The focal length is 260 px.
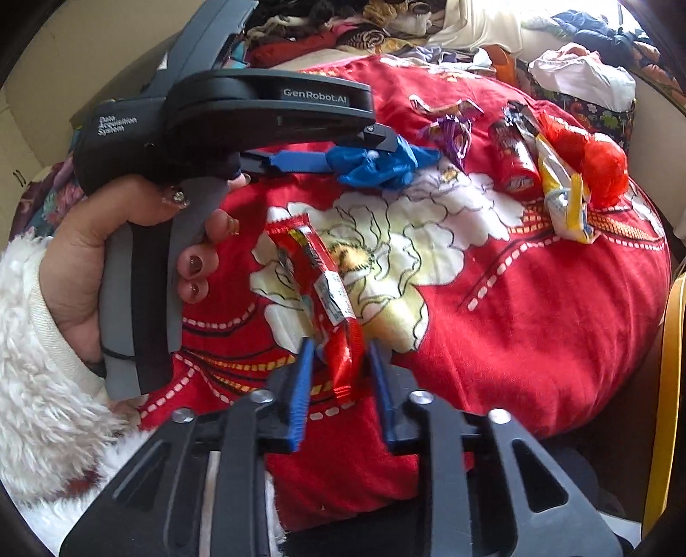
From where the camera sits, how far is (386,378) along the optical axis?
91 mm

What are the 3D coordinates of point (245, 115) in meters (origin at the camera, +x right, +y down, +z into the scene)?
(-0.034, -0.058, 0.074)

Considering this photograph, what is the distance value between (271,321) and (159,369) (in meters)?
0.066

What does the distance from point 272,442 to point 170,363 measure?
0.076 m

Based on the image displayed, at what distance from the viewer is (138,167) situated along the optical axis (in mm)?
68

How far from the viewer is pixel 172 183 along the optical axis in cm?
9.1

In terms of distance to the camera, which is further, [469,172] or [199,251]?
[469,172]

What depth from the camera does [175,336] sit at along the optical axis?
0.348 feet

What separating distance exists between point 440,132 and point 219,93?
0.612 feet

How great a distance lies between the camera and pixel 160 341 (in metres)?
0.100

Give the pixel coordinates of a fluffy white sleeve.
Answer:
[64,343]

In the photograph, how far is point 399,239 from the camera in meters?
0.159

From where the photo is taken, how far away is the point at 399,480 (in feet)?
0.329

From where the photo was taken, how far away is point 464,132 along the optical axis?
179 millimetres

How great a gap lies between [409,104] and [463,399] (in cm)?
28.7

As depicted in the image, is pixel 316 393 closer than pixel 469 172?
Yes

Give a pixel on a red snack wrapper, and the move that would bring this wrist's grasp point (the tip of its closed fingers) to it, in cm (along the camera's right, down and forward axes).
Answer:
(326, 291), offset (-0.8, -3.2, -0.3)

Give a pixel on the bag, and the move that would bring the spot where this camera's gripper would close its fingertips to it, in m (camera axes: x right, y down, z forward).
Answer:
(381, 165), offset (0.027, -0.116, 0.038)

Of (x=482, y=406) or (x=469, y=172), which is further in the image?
(x=469, y=172)

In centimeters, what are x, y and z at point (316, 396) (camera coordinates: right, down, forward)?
(-1.2, 5.5, 11.6)
